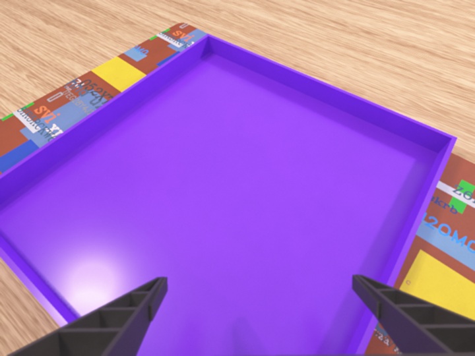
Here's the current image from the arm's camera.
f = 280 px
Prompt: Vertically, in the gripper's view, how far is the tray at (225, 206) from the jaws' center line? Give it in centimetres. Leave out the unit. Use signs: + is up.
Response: 2.0

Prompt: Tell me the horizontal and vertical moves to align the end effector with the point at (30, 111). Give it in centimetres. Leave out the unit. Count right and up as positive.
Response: [-22.3, 10.3]

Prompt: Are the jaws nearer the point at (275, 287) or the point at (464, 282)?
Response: point at (275, 287)

